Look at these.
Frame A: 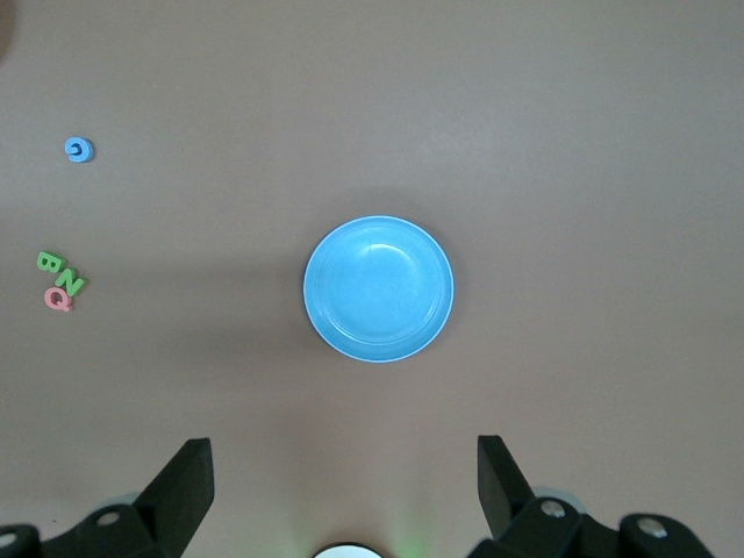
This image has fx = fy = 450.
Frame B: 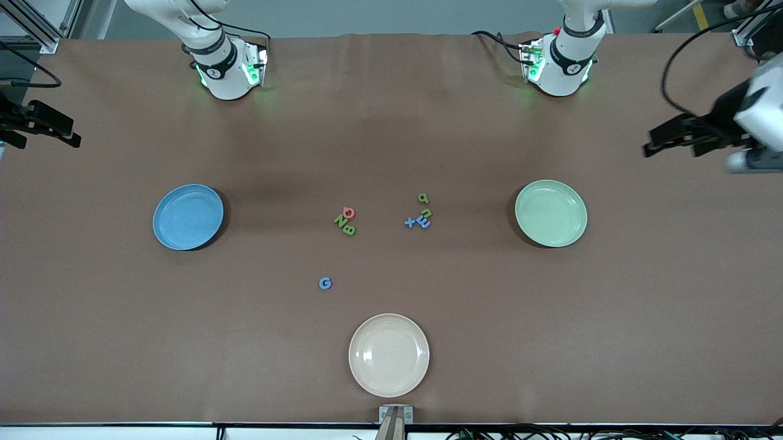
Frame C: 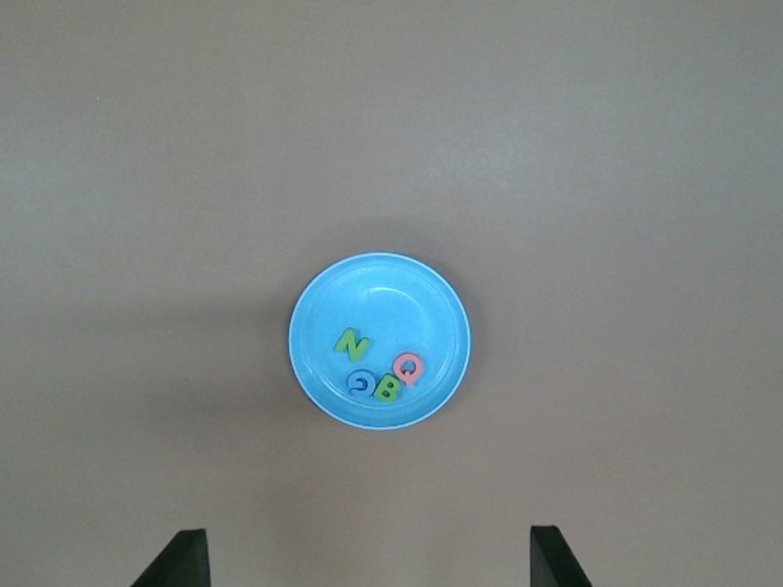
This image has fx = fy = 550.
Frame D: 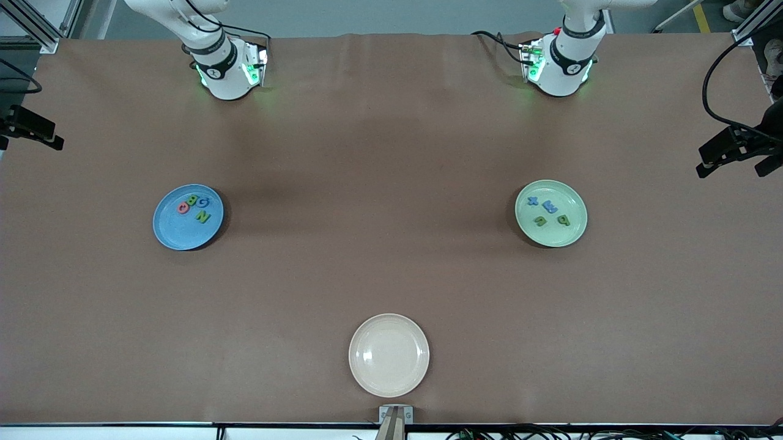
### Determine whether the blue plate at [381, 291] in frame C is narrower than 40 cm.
Yes

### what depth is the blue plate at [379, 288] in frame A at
61.5 cm

